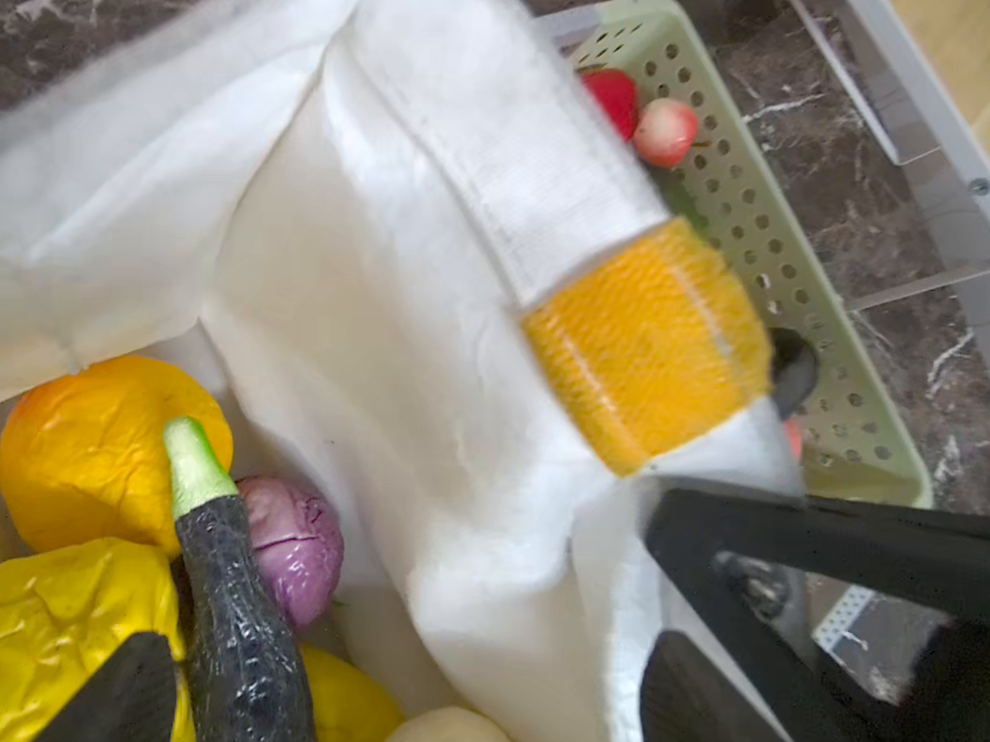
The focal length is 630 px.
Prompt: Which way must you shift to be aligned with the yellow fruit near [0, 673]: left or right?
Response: Left, as far as I can tell.

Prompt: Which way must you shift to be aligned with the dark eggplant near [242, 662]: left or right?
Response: Left, as far as I can tell.

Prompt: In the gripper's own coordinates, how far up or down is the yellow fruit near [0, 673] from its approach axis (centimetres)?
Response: Move 5.1 centimetres down.

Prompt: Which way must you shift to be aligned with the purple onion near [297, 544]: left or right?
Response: Left, as far as I can tell.

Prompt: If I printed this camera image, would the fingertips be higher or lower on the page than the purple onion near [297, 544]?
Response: The fingertips are lower in the camera image.

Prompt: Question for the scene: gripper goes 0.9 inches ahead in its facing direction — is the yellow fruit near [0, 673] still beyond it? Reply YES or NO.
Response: YES

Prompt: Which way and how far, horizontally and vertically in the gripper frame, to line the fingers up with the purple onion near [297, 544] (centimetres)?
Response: Move 3.6 centimetres left and 7.8 centimetres down.

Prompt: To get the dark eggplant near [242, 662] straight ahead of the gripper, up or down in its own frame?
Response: Move down.

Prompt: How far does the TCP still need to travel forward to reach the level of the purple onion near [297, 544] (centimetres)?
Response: About 10.1 centimetres along the axis.

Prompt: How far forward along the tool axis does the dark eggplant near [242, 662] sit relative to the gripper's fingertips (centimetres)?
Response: About 6.4 centimetres, forward only.

